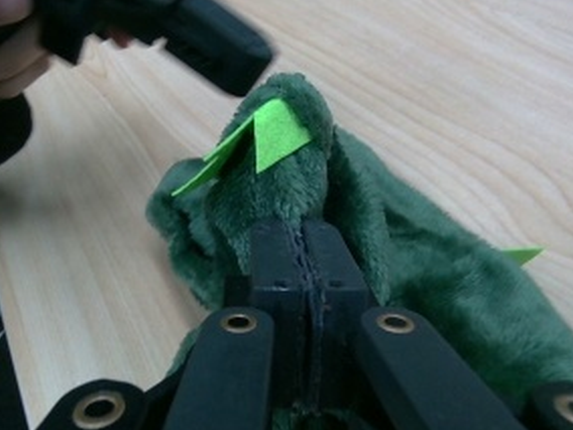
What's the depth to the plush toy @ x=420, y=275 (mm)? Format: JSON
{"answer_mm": 116}

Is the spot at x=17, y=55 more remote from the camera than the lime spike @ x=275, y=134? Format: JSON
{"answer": true}

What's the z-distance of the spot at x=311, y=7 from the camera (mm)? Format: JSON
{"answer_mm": 359}

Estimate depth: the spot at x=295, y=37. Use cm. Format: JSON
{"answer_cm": 33.6}

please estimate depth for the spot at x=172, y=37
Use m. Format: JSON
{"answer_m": 0.165}

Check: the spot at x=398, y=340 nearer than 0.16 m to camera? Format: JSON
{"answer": true}

